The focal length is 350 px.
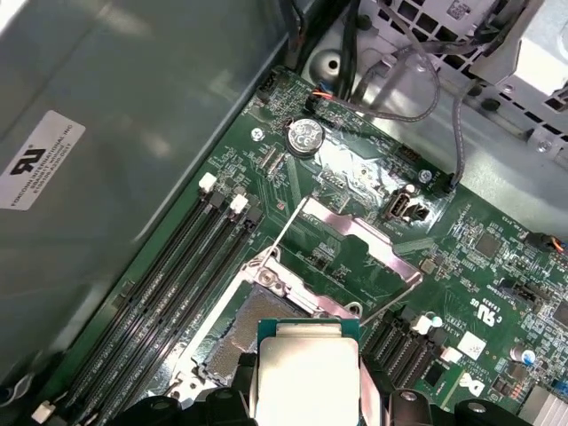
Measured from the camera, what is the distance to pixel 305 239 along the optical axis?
201 mm

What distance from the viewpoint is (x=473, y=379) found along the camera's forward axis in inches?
7.68

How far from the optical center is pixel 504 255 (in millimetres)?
201

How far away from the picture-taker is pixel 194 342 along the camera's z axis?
0.635 ft

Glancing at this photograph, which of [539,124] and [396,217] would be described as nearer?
[396,217]

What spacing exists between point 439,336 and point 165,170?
0.531 feet

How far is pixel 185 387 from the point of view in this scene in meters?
0.190

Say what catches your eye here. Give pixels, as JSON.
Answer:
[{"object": "cpu cover", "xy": [356, 238]}]

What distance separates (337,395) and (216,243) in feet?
0.327

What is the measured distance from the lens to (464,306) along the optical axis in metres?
0.199

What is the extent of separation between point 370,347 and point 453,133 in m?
0.141

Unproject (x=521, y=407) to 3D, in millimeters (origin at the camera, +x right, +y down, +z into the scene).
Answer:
(132, 106, 193)

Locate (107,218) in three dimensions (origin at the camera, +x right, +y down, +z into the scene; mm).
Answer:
(-76, 1, 149)

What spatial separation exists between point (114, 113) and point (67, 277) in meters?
0.081

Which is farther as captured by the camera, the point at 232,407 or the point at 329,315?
the point at 329,315

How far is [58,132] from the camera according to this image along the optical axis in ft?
0.309

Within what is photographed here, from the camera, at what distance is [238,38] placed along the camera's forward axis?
15.4cm

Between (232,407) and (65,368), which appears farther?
(65,368)
